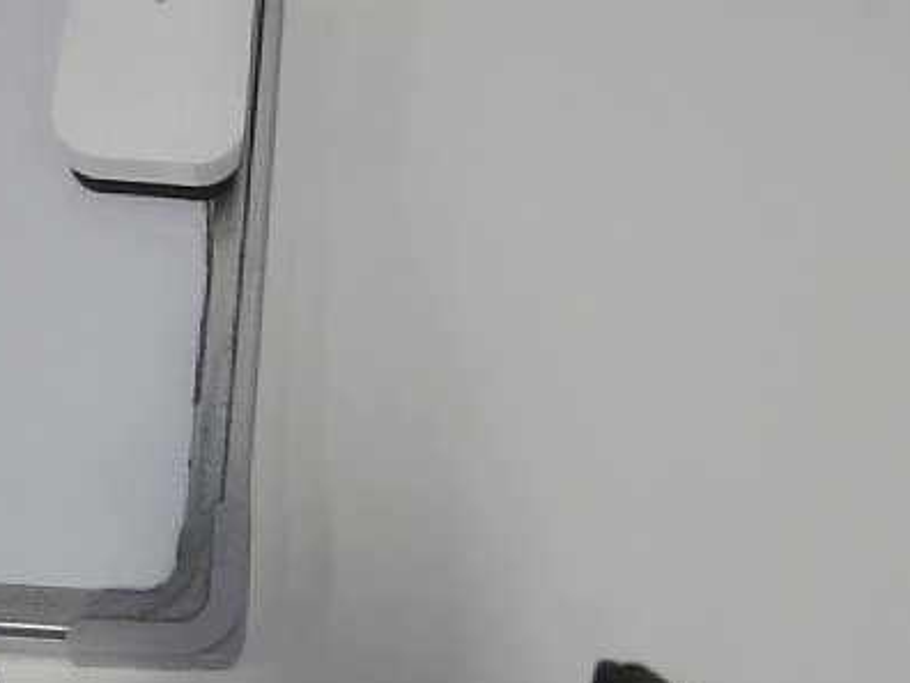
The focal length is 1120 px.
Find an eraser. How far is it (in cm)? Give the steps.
Location: (157, 88)
Edges: (51, 94), (249, 94)
Size in pixels = 249 - 51 = 198 px
True size ~ 6.4 cm
Depth = focal length * true size / size in pixels = 1120 * 6.4 / 198 = 36.2 cm
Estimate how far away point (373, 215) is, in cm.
39.0
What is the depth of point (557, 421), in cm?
36.3
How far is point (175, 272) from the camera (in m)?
0.366
